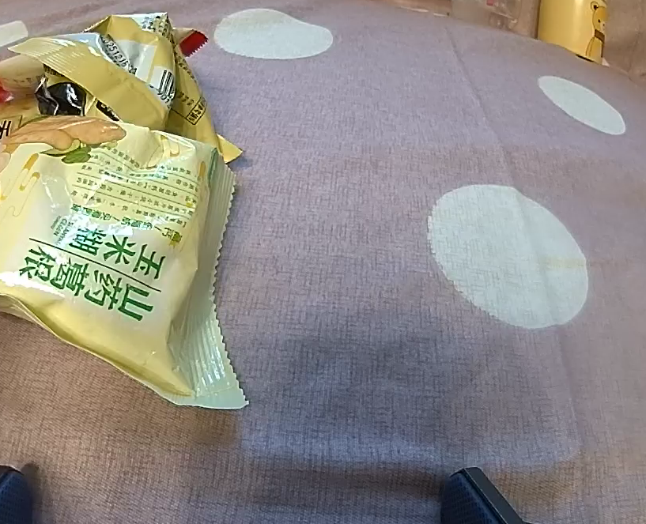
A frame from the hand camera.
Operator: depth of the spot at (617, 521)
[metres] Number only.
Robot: 0.103
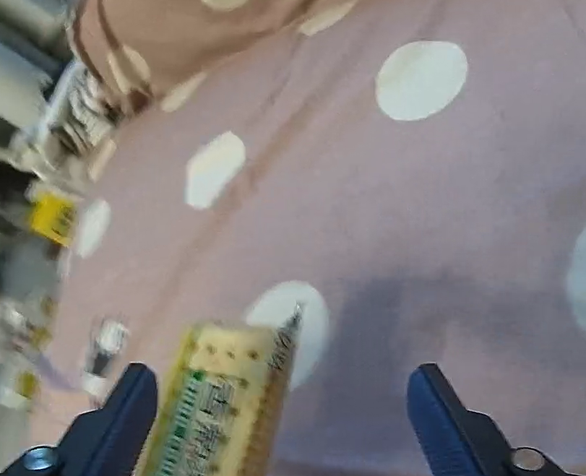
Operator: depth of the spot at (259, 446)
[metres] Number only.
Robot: 0.125
